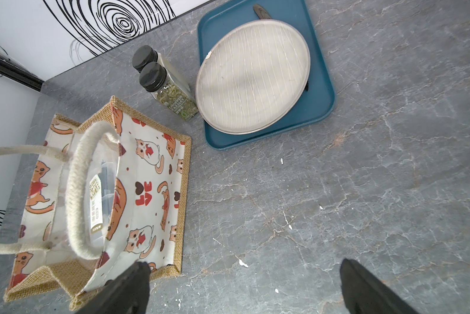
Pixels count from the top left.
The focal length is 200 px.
Q: At what distance from the camera does the bag at (x=151, y=171) appear?
A: 273 millimetres
Q: Is the bag at (x=151, y=171) left or right of the robot hand?
A: left
